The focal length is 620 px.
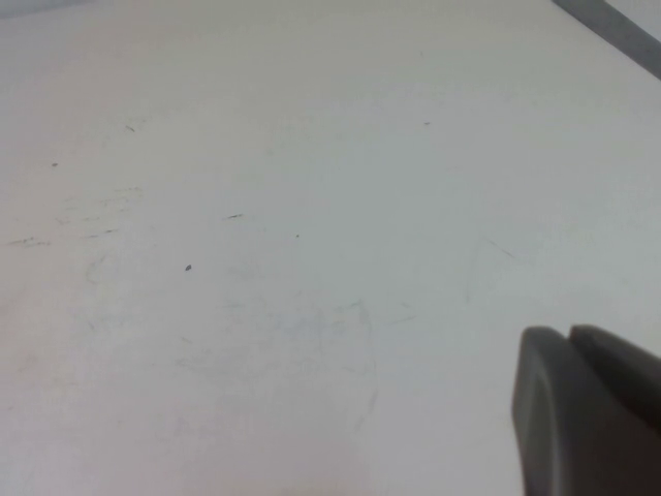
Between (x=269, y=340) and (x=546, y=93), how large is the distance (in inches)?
10.70

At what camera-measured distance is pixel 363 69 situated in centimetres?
49.7

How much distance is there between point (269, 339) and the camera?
30.2 centimetres

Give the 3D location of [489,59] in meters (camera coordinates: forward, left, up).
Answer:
(0.482, -0.129, 0.151)

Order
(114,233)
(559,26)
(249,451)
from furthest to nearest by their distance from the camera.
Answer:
1. (559,26)
2. (114,233)
3. (249,451)

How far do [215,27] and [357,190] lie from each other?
0.305 metres

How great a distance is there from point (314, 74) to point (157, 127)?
13.1cm

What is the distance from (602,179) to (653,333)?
11.4 cm

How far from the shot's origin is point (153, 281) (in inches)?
13.46

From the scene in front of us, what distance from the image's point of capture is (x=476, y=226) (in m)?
0.342

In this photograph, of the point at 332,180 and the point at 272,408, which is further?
the point at 332,180

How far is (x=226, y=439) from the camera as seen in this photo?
0.264 metres

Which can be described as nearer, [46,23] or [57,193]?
[57,193]

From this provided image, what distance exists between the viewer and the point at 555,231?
0.331 meters

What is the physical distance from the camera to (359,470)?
0.246 m

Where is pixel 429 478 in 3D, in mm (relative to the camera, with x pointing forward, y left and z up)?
(240, -41, -86)

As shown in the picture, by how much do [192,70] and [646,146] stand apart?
0.354m

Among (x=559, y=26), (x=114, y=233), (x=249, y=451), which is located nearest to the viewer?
(x=249, y=451)

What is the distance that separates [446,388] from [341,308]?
68 millimetres

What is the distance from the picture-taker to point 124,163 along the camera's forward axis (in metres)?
0.436

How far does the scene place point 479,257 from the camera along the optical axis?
324mm

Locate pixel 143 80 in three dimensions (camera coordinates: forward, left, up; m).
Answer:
(0.530, 0.151, 0.148)
